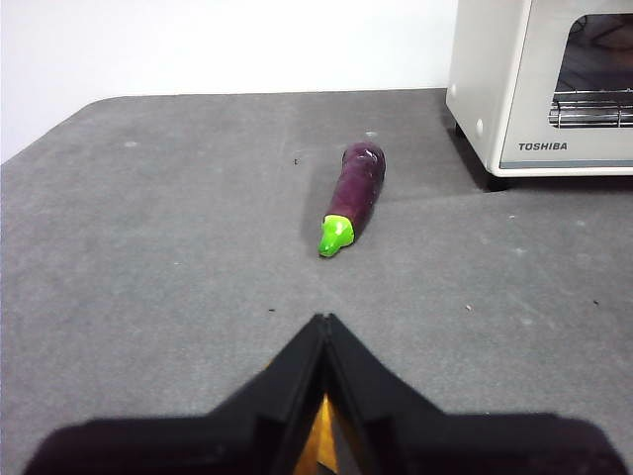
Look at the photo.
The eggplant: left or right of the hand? right
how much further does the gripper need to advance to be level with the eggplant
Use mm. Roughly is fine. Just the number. 289
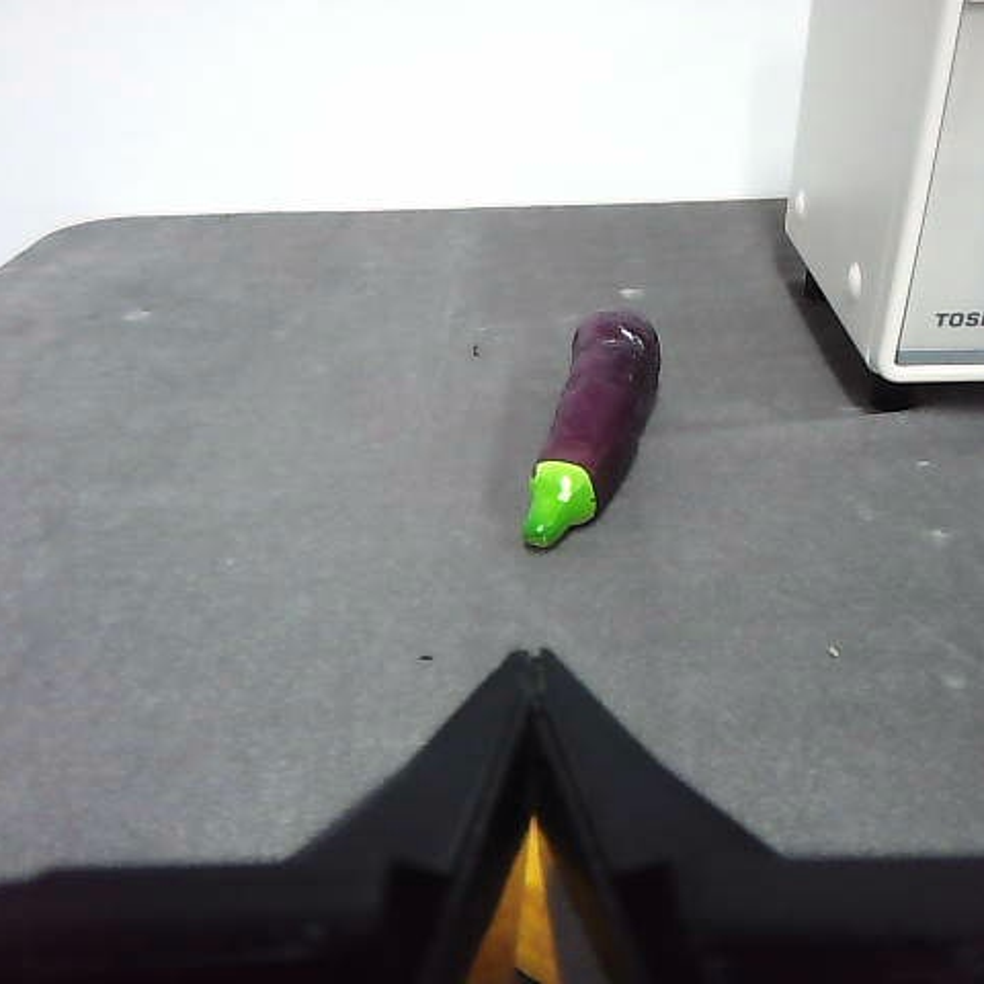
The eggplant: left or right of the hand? right
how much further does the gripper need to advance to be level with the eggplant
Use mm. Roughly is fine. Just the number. 281
